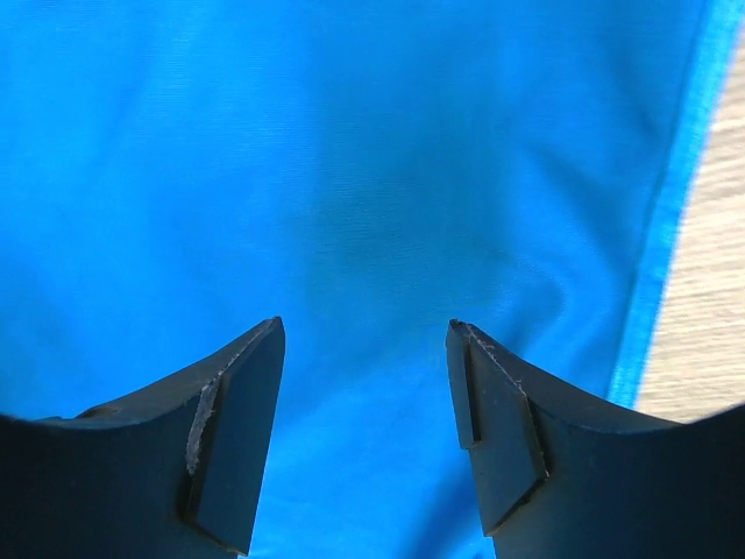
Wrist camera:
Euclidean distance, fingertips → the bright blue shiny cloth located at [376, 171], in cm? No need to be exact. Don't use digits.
Six centimetres.

